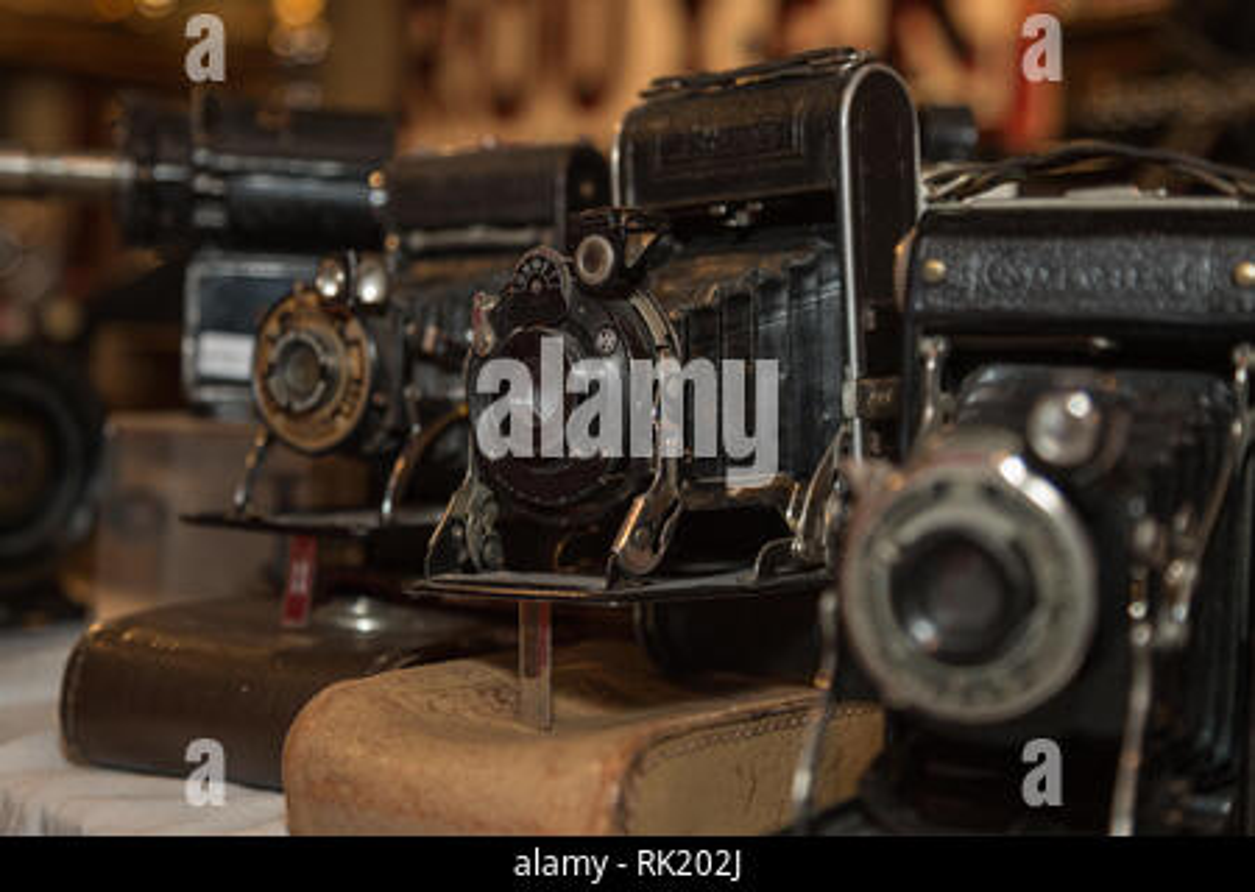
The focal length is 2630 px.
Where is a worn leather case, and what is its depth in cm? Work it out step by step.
Pixel: (570, 765)
Edges: (285, 759), (877, 748)
Apparent span = sqrt((877 - 285)^2 + (759 - 748)^2) = 592 px
Actual span: about 13.5 cm
Distance = focal length * actual span / apparent span = 2630 * 13.5 / 592 = 60.0 cm
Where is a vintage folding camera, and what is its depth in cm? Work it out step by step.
Pixel: (690, 347)
Edges: (534, 597), (868, 62)
Apparent span = sqrt((868 - 534)^2 + (597 - 62)^2) = 631 px
Actual span: about 15.8 cm
Distance = focal length * actual span / apparent span = 2630 * 15.8 / 631 = 65.9 cm
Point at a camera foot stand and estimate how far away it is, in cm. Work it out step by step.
Pixel: (536, 664)
Edges: (531, 600), (536, 728)
Apparent span = sqrt((536 - 531)^2 + (728 - 600)^2) = 128 px
Actual span: about 3.1 cm
Distance = focal length * actual span / apparent span = 2630 * 3.1 / 128 = 63.7 cm
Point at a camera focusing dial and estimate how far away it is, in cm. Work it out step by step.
Pixel: (969, 583)
Edges: (960, 436), (980, 723)
Apparent span = sqrt((980 - 960)^2 + (723 - 436)^2) = 288 px
Actual span: about 5.7 cm
Distance = focal length * actual span / apparent span = 2630 * 5.7 / 288 = 52.1 cm
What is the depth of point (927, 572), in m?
0.53
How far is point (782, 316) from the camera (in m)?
0.67
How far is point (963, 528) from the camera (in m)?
0.52
